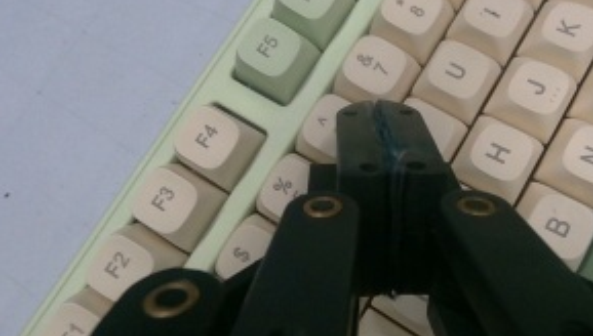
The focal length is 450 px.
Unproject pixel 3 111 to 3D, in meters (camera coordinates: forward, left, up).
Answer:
(0.195, 0.117, 0.023)

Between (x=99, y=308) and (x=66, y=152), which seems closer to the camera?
(x=99, y=308)

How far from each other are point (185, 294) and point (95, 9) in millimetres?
170

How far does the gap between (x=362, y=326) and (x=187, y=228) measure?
49mm

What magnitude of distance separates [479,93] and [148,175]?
0.282 feet

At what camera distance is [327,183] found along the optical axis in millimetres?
95

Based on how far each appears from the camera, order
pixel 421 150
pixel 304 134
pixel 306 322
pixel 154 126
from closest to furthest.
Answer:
pixel 306 322, pixel 421 150, pixel 304 134, pixel 154 126

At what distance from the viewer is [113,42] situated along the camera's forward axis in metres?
0.19

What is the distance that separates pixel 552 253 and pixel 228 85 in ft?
0.31

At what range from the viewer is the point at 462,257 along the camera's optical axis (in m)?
0.07

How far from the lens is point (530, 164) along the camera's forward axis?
100 mm

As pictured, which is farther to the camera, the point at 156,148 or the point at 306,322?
the point at 156,148

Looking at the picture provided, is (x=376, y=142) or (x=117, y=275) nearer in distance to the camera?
(x=376, y=142)

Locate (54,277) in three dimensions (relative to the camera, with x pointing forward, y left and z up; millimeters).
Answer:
(165, 83, -38)

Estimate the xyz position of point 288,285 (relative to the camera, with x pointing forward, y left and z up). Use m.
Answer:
(0.061, 0.001, -0.016)

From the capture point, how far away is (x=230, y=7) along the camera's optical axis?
176 millimetres

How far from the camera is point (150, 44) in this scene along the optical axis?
18.3cm

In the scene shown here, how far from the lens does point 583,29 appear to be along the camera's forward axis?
0.10 meters

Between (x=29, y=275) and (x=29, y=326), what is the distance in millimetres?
47

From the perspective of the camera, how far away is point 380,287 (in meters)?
0.09

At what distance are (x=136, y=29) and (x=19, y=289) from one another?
10.5cm

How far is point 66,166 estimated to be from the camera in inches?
6.99

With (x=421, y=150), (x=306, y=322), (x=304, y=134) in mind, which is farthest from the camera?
(x=304, y=134)
